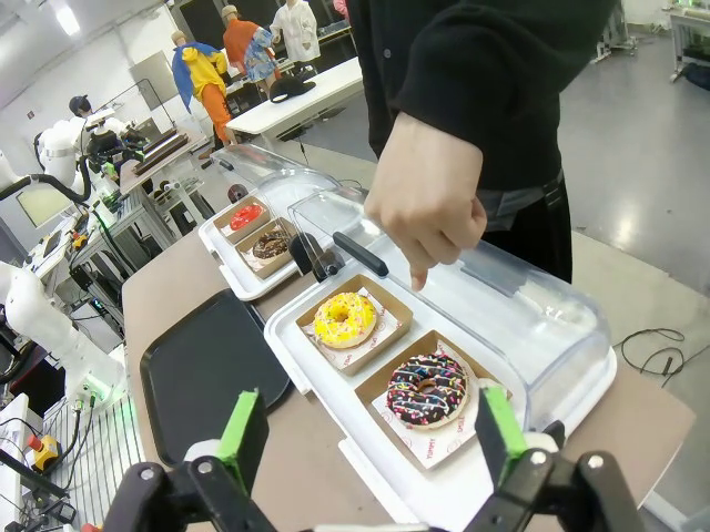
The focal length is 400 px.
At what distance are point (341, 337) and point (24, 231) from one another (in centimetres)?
473.3

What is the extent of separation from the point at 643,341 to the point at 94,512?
1.648 m

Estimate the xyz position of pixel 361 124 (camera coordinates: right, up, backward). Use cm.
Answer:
(5.1, 139.5, -355.7)

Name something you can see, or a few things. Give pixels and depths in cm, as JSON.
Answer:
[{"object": "black tray", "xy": [210, 367], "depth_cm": 64.4}]

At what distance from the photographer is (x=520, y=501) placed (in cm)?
7.5

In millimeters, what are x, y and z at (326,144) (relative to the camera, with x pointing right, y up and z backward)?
(-258, 1157, -3441)

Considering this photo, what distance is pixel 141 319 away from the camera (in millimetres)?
845

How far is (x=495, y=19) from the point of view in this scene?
0.234 meters

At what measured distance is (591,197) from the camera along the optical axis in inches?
68.05

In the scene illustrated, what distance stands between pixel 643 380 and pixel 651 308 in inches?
42.53

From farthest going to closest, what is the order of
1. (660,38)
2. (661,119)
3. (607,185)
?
(660,38) → (661,119) → (607,185)

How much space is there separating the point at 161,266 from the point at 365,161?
2169mm

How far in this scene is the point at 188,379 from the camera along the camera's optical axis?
2.110 feet

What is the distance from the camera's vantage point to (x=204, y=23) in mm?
4085

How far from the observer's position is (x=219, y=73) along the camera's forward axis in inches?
135.16

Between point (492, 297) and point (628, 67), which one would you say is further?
point (628, 67)

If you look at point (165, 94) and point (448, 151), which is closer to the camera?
point (448, 151)

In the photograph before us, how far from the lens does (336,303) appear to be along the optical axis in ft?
1.946
